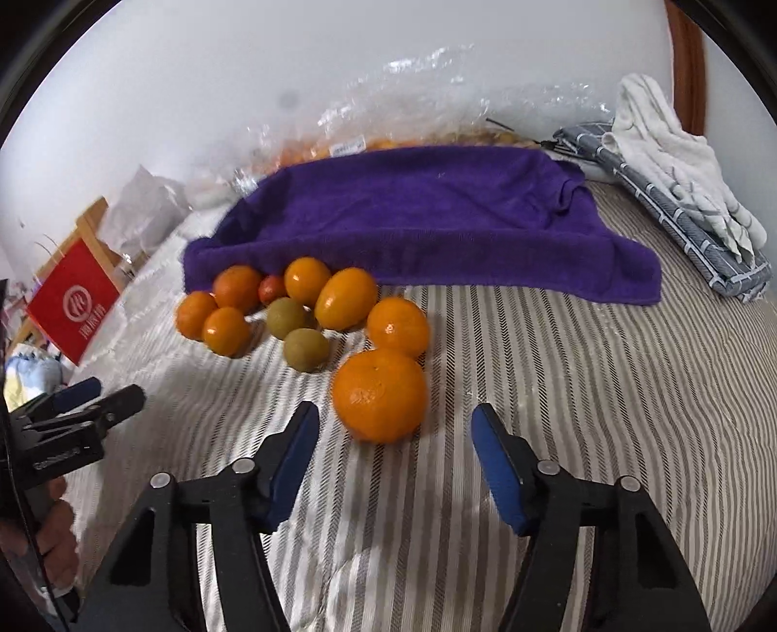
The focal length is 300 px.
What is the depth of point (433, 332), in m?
0.171
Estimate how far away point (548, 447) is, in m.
0.116
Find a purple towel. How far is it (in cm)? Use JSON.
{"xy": [419, 216], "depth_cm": 25.2}
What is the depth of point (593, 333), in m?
0.151
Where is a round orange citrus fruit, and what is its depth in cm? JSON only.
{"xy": [379, 389], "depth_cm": 11.5}
